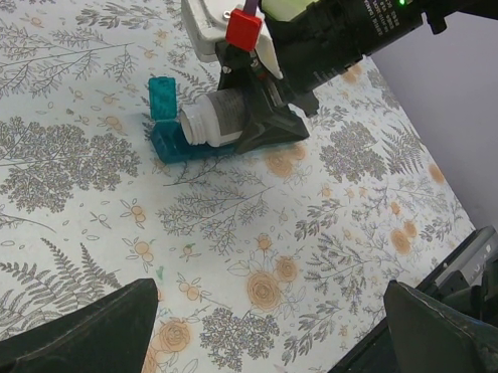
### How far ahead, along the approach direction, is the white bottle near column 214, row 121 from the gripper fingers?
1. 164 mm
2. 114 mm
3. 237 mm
3. 237 mm

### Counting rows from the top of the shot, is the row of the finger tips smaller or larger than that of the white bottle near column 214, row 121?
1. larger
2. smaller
1. larger

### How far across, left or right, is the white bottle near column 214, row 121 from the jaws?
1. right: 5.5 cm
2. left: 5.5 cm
2. left: 5.5 cm

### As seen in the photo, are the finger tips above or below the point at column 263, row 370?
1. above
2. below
1. above

